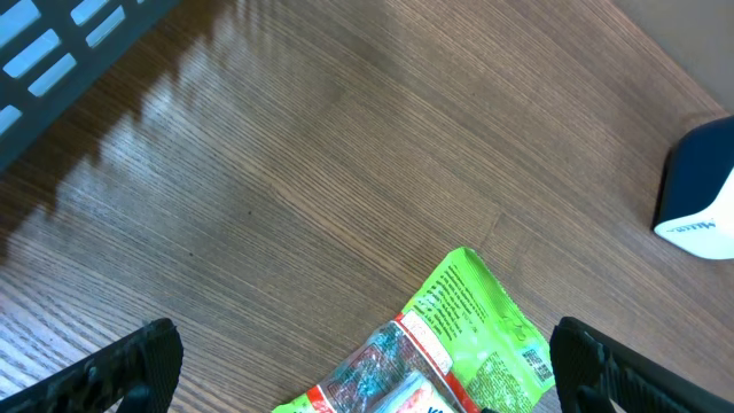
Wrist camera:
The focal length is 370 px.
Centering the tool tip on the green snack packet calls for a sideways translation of 0.066 meters to the right.
